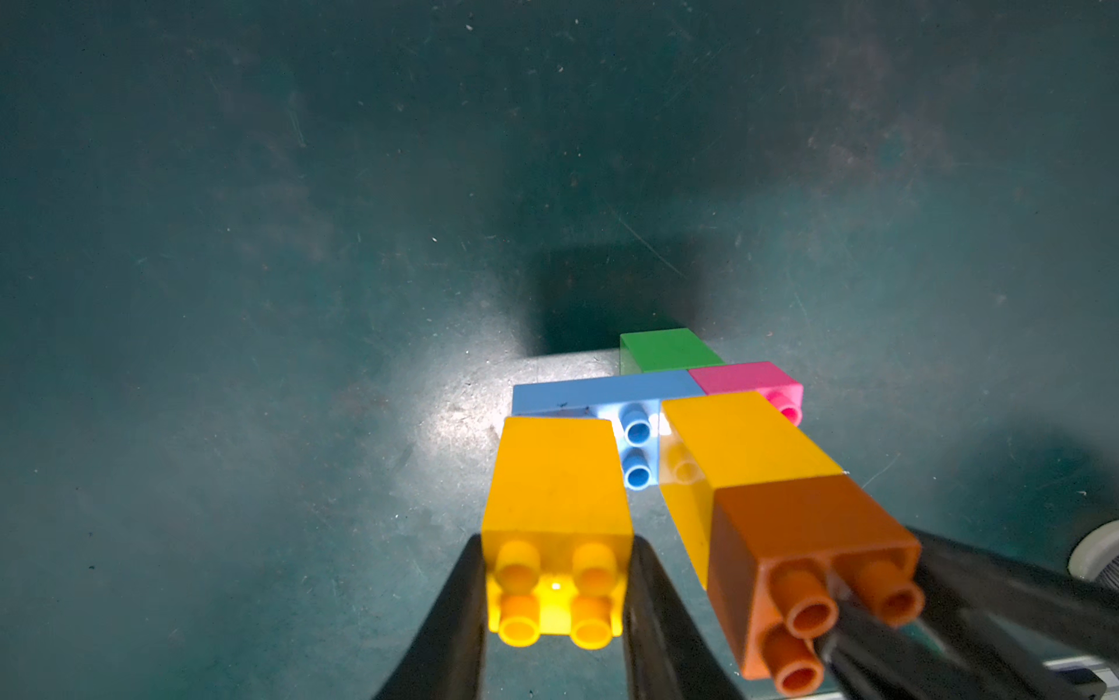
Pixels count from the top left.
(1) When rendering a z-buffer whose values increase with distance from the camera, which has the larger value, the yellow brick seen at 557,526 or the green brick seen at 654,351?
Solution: the green brick
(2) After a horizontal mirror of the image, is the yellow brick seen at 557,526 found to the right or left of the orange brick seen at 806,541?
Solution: right
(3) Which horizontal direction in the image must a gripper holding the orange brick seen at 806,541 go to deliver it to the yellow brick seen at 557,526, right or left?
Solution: left
